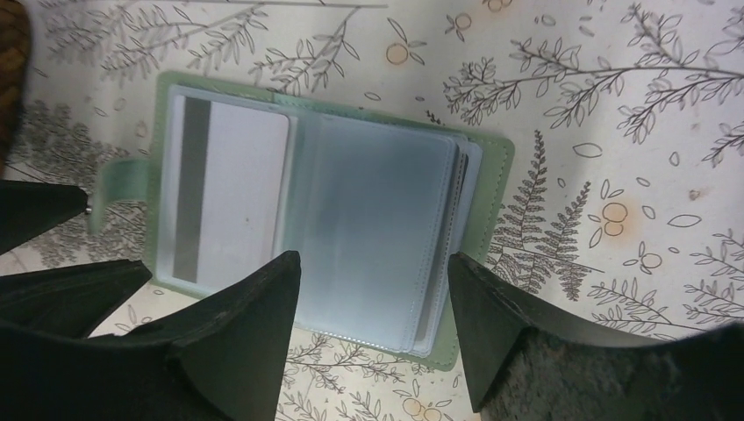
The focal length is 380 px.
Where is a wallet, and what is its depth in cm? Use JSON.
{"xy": [277, 173], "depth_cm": 16.2}
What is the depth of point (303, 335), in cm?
18.6
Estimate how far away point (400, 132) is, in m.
0.145
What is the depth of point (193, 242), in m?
0.175
